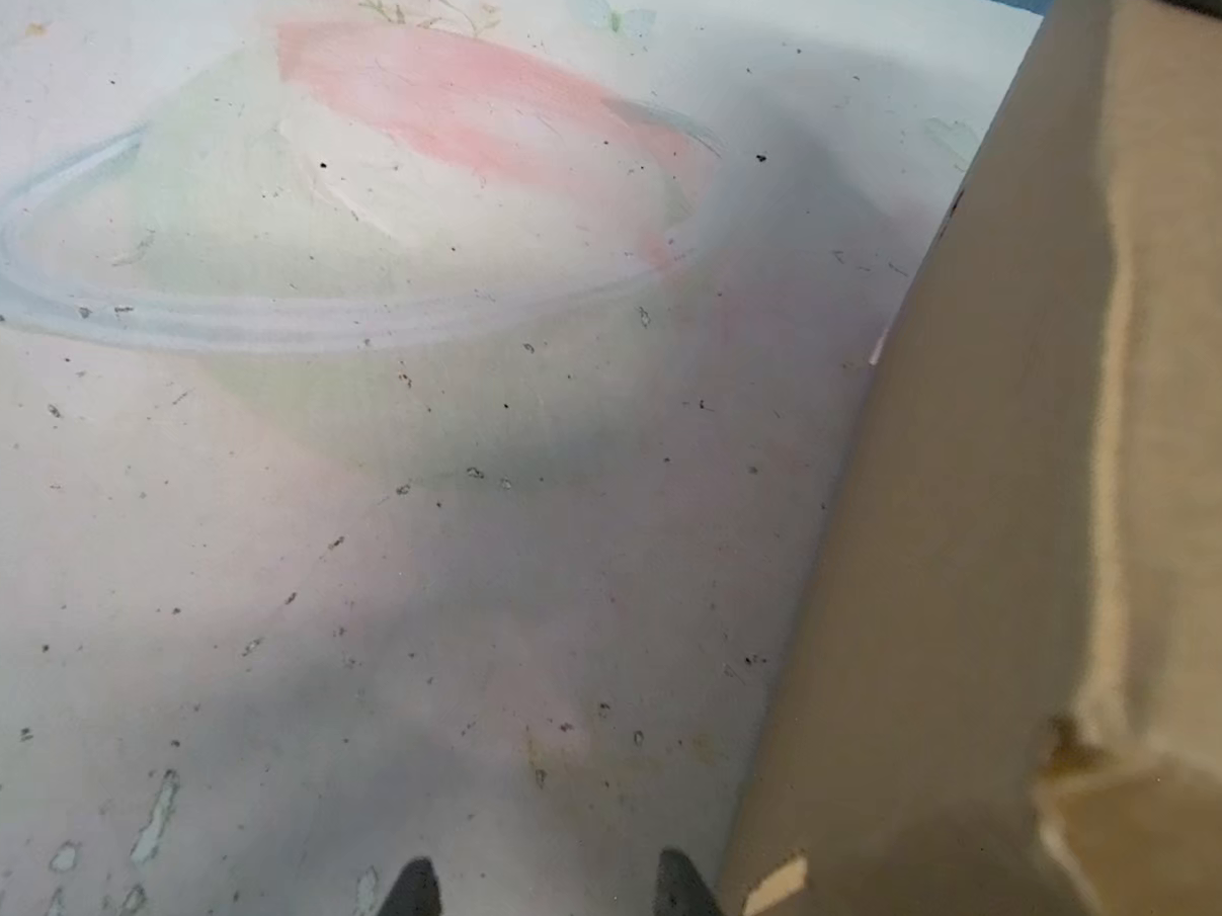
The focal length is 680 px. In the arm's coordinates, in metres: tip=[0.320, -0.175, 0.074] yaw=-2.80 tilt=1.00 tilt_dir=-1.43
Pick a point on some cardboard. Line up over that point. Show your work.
Cardboard: at (1131, 655)
Where the gripper would land: (440, 890)
Offset right in the image: about 0.020 m
Offset up in the image: about 0.012 m
Image right, in the arm's axes = (cos(yaw), sin(yaw)) = (cos(-2.80), sin(-2.80)) = (-0.942, -0.335)
Image up, in the arm's axes = (-sin(yaw), cos(yaw)) = (0.335, -0.942)
Move = offset right * image right + offset up * image up = 0.020 * (-0.942, -0.335) + 0.012 * (0.335, -0.942) = (-0.015, -0.018) m
New position = tip + move = (0.320, -0.175) + (-0.015, -0.018) = (0.305, -0.193) m
Distance to move = sqrt((-0.015)^2 + (-0.018)^2) = 0.023 m
Already lined up (within 0.02 m)? 0.023 >= 0.02, so no
